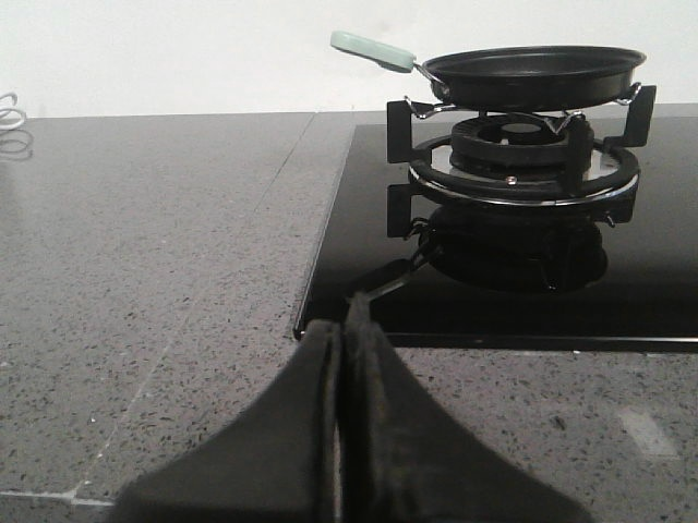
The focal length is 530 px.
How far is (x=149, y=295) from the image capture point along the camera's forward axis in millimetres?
296

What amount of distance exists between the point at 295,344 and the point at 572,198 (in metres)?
0.23

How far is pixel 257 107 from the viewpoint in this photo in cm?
71.9

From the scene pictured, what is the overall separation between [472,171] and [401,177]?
6.4 cm

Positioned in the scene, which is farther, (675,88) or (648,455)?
(675,88)

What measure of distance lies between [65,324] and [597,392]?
0.822ft

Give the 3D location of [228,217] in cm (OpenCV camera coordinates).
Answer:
(-9.0, -1.5, 39.7)

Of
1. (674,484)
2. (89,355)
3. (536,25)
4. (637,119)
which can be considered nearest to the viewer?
(674,484)

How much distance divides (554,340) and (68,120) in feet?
2.32

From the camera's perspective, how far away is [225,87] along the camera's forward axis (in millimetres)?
709

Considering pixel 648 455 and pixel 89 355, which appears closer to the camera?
pixel 648 455

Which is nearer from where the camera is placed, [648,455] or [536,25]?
[648,455]

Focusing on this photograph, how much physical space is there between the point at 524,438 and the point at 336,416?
0.12m

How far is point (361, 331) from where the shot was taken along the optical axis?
0.11 metres

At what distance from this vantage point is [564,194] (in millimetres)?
371

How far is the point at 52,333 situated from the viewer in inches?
10.52

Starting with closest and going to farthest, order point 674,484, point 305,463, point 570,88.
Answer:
point 305,463 → point 674,484 → point 570,88

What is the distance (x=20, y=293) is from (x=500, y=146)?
32.6 centimetres

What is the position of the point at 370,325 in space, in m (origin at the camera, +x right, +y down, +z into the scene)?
(0.004, 0.019, 0.115)

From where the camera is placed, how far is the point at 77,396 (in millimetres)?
224

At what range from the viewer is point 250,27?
0.67m

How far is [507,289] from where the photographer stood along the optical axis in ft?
0.92

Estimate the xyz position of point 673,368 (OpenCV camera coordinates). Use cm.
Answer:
(13.4, 5.4, 22.3)
